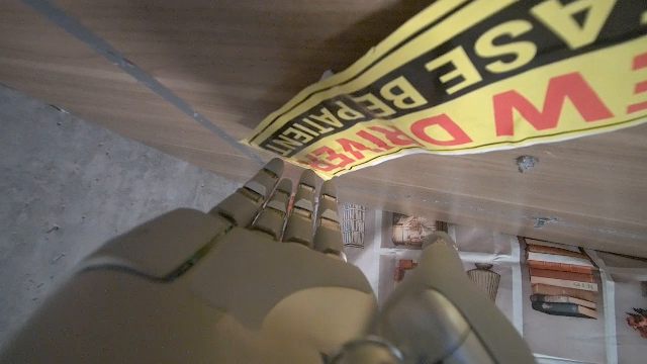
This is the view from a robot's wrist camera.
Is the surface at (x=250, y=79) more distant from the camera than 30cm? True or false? false
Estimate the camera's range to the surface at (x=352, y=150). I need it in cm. 17.8
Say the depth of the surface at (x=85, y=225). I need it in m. 0.324
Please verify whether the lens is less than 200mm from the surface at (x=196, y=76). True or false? true
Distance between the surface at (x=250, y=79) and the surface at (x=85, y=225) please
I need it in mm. 379
